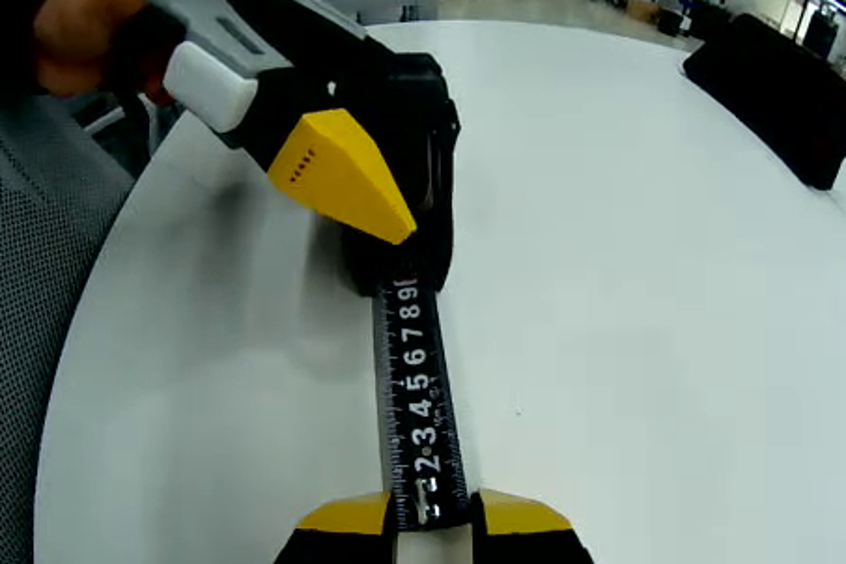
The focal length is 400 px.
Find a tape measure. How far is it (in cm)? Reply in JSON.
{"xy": [421, 447], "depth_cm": 12.1}
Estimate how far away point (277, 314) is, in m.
0.167
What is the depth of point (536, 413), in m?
0.140
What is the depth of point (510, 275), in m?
0.176
